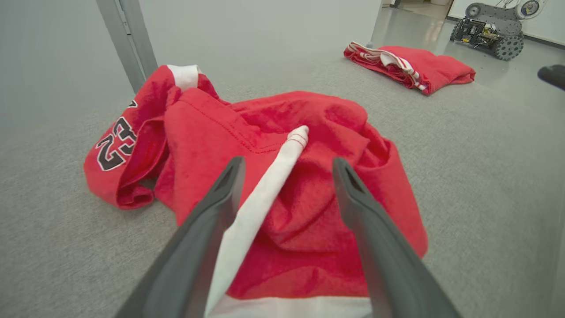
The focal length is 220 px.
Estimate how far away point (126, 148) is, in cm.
15.7
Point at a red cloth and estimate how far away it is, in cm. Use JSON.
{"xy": [189, 130], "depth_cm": 14.8}
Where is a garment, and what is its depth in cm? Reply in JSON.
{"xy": [424, 71], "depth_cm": 34.8}
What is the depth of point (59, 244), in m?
0.138
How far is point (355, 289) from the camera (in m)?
0.108
